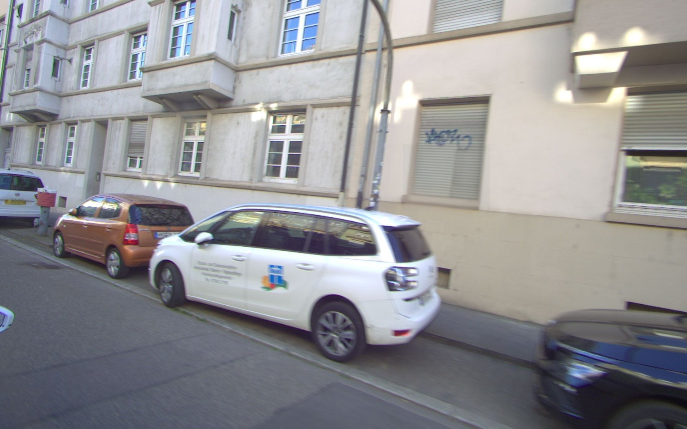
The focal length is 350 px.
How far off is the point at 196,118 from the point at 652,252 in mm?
11818

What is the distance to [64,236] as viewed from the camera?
7383mm

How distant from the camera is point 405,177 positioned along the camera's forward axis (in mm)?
7460

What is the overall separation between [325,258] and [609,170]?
495 cm

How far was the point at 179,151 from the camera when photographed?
11.7m

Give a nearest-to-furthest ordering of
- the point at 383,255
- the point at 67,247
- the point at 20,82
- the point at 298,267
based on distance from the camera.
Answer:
the point at 383,255, the point at 298,267, the point at 67,247, the point at 20,82

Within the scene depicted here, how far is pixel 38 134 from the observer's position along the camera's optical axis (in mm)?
17732

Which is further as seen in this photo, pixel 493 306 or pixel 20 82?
pixel 20 82

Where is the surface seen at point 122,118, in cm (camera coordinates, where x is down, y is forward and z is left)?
(-384, 1337, 842)

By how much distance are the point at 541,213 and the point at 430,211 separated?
1.97m

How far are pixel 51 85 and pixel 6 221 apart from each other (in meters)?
8.93

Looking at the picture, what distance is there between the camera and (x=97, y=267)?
7363mm

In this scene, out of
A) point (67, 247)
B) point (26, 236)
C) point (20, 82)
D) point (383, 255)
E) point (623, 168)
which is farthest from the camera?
point (20, 82)

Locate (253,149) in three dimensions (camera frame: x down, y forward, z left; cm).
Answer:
(-199, 981, 254)

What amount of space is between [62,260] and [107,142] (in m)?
7.98

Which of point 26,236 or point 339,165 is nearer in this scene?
point 339,165

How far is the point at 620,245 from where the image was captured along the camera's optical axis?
220 inches

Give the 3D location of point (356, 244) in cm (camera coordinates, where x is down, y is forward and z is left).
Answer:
(22, 398, -12)

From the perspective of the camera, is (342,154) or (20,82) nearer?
(342,154)

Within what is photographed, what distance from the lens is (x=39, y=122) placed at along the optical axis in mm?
17397

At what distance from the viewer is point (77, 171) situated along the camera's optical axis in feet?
49.1

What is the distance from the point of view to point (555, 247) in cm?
602

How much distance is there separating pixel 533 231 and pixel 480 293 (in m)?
1.42
